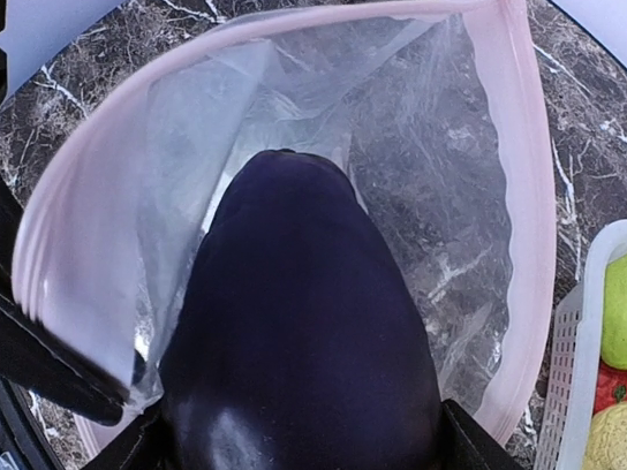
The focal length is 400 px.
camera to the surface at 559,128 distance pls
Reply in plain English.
From the viewpoint of this photo, the surface at 559,128 is 313 mm away.
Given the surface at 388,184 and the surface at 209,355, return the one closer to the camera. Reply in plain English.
The nearer to the camera, of the surface at 388,184 and the surface at 209,355, is the surface at 209,355.
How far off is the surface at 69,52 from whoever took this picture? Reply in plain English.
The camera is separated from the surface at 69,52 by 375 mm.
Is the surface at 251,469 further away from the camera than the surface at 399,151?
no
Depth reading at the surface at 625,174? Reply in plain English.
Seen from the camera, the surface at 625,174 lies at a depth of 298 mm.
